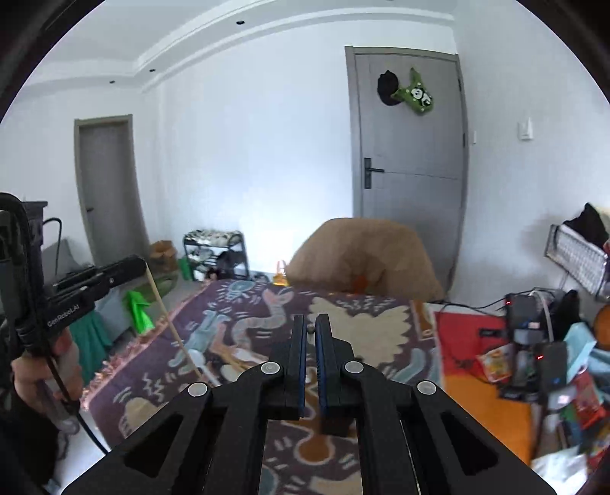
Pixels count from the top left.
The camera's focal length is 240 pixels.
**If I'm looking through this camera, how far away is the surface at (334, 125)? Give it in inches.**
59.5 in

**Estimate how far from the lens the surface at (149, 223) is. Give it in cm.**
240.8 cm

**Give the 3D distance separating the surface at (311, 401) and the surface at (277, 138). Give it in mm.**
1819 mm

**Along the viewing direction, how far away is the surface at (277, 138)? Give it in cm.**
167.1 cm

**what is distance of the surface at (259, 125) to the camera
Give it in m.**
1.659 m

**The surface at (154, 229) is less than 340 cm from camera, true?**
yes

